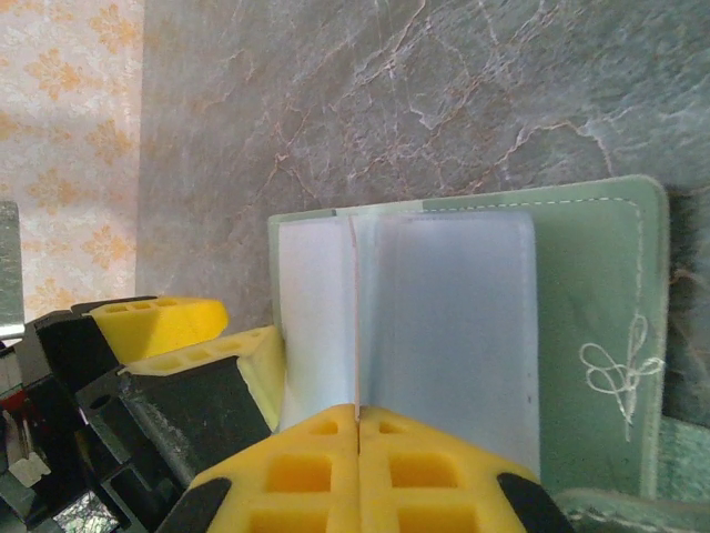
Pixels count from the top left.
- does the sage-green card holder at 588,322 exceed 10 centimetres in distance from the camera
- No
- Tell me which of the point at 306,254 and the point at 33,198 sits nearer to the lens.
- The point at 306,254
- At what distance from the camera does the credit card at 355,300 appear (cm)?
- About 14.4 centimetres
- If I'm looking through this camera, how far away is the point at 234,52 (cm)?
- About 26.3 centimetres
